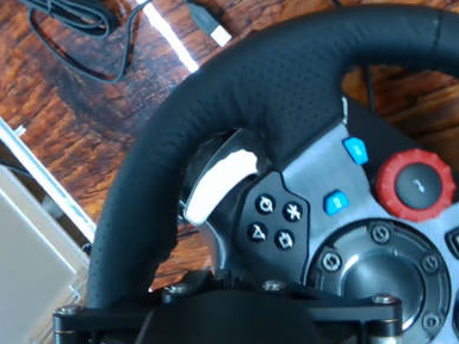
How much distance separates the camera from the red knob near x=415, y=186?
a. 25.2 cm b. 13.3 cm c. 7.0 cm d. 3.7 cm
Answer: a.
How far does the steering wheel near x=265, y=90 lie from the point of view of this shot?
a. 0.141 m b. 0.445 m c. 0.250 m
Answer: c.
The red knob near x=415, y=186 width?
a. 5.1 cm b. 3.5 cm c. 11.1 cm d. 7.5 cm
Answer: b.
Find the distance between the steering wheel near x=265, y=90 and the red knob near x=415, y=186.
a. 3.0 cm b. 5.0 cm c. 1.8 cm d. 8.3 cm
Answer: d.
